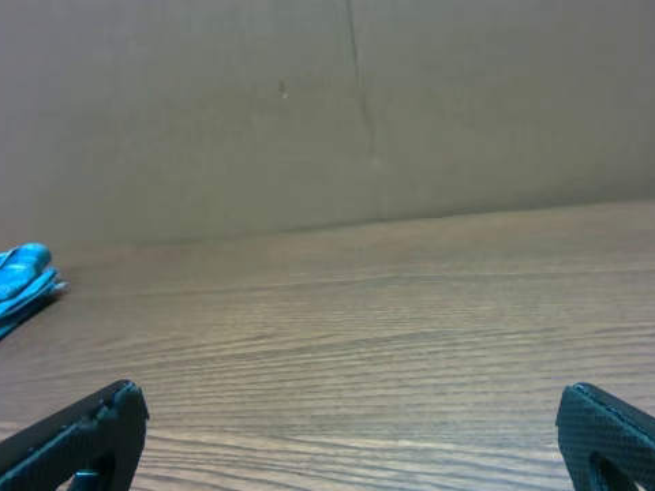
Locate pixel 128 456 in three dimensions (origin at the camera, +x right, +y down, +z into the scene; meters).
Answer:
(-0.040, 0.043, 0.091)

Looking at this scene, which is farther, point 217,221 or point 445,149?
point 217,221

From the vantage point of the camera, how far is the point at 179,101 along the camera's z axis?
1.986ft

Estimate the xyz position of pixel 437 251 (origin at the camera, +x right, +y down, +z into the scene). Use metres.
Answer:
(0.133, 0.007, 0.529)

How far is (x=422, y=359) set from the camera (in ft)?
1.211

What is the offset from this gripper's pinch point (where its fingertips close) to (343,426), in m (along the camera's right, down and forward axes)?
(0.007, 0.099, 0.231)

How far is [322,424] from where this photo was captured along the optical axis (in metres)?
0.331

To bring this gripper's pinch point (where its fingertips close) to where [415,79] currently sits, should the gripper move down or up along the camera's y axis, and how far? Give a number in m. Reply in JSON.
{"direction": "up", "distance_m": 0.236}

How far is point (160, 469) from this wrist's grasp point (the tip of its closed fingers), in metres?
0.293

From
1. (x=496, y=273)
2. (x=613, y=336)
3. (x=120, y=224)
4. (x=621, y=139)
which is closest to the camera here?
(x=613, y=336)

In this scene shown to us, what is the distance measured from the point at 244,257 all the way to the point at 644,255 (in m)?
0.483

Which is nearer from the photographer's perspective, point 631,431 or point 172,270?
point 631,431

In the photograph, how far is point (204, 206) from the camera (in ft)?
2.271

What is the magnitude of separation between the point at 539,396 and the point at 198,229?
561 mm

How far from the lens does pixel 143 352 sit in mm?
468

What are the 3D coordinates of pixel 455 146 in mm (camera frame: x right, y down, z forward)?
(166, -129, 565)

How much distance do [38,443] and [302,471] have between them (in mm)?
264

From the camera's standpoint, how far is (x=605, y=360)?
1.062 feet

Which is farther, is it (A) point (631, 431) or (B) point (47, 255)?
(B) point (47, 255)

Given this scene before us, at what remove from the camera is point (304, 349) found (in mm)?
415

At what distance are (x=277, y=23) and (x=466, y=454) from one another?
19.31 inches

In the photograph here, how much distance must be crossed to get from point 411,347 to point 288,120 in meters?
0.349

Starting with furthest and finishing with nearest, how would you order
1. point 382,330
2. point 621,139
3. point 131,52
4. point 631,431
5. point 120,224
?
point 120,224 > point 131,52 > point 621,139 > point 382,330 > point 631,431

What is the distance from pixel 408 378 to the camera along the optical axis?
353mm

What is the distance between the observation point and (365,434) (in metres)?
0.315

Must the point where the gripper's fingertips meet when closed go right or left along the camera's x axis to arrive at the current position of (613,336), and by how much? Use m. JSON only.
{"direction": "right", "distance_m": 0.227}

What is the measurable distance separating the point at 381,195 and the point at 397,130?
0.317 ft
